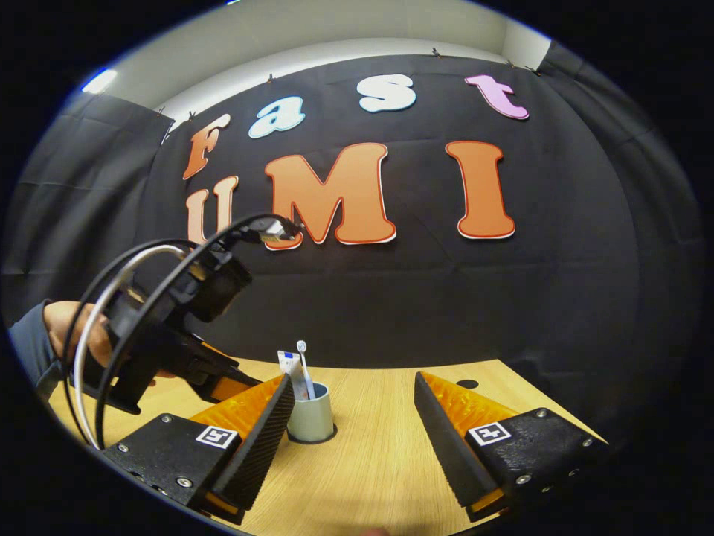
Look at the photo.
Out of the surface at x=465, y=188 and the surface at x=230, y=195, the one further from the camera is the surface at x=230, y=195.
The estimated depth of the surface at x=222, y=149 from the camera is 67.8 centimetres.
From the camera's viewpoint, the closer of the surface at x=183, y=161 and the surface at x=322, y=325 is the surface at x=322, y=325.
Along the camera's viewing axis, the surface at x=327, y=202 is 58.2 centimetres out.
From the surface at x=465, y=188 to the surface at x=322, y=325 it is 54.5 centimetres.
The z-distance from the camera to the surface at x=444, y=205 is 51.5 centimetres.
